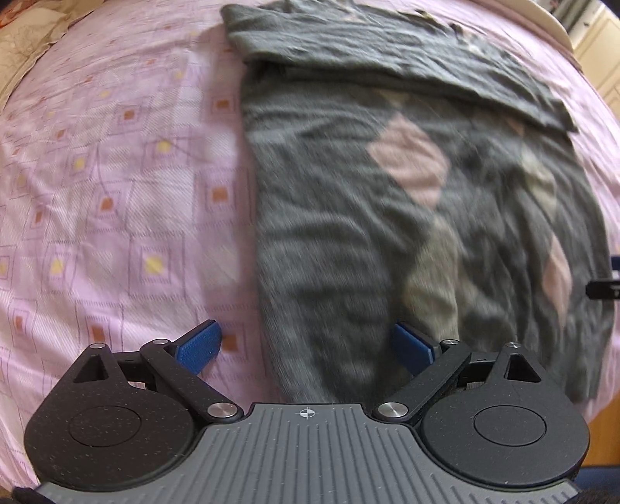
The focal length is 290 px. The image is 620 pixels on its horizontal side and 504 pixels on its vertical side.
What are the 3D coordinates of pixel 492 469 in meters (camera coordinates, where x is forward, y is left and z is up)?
(0.036, -0.036, -0.041)

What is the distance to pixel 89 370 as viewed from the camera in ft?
0.233

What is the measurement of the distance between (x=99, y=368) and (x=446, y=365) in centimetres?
11.5

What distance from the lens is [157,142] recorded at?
0.174m

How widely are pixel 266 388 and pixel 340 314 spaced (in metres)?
0.054

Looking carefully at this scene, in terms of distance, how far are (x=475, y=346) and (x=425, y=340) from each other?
0.067m

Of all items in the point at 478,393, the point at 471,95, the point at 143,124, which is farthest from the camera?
the point at 471,95

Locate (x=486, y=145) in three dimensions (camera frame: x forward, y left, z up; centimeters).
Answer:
(20.0, -15.4, 9.8)

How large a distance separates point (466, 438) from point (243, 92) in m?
0.233

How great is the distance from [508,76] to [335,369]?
1.281 feet

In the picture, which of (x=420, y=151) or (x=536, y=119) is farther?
(x=536, y=119)

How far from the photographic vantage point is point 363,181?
0.171m

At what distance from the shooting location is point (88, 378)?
0.224 ft

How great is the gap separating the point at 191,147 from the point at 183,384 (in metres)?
0.158

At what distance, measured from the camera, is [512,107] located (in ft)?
0.715

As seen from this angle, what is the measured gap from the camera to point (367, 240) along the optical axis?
0.158 meters

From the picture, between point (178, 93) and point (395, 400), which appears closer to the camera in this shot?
point (395, 400)

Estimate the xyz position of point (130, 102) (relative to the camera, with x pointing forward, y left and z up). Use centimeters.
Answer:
(18.6, 15.3, 13.5)

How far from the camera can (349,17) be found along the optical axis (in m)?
0.253

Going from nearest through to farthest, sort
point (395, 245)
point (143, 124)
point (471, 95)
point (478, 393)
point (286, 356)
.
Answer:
point (478, 393) → point (286, 356) → point (395, 245) → point (143, 124) → point (471, 95)

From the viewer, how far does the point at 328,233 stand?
0.157 metres

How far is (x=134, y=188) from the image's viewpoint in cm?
16.1

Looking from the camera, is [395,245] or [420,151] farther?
[420,151]
